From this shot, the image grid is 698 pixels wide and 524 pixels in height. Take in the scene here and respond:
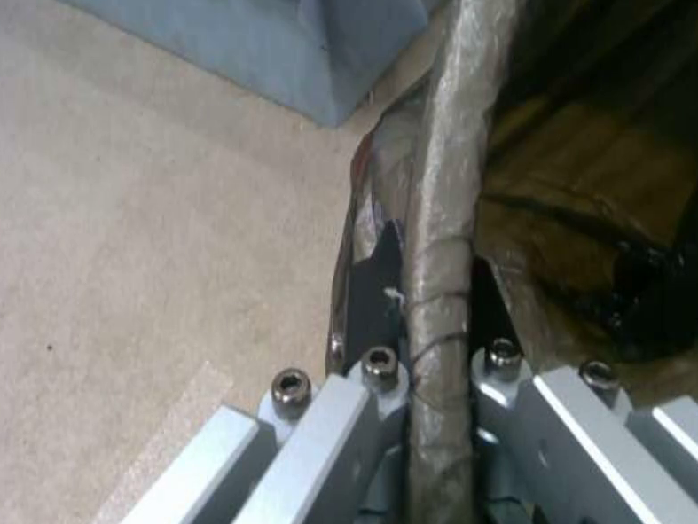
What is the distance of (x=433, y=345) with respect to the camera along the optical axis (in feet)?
0.331

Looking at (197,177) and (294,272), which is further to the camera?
(197,177)

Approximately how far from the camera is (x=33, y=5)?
40.84 inches

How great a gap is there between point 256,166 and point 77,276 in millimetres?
273

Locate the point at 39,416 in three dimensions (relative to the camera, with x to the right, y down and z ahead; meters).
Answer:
(-0.354, 0.133, 0.500)

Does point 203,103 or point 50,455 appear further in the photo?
point 203,103

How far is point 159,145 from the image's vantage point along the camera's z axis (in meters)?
0.726

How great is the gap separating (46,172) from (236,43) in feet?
1.155

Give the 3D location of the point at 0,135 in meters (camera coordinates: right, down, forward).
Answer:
(-0.628, -0.172, 0.788)

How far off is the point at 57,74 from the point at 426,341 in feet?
3.360

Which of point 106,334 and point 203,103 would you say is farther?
point 203,103

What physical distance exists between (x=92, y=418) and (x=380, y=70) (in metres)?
0.512

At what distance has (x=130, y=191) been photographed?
2.230 ft

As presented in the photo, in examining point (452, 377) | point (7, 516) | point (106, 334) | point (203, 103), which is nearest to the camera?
point (452, 377)

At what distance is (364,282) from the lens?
0.127 metres

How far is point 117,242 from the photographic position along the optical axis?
0.627 metres

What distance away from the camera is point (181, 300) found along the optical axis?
1.854ft

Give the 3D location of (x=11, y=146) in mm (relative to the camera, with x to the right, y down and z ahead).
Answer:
(-595, -152, 769)

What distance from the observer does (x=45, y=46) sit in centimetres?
93.3

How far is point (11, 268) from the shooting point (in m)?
0.622

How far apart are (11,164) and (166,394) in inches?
19.65

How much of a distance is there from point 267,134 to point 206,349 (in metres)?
0.304

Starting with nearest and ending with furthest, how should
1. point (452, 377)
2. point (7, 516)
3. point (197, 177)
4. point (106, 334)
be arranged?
point (452, 377)
point (7, 516)
point (106, 334)
point (197, 177)
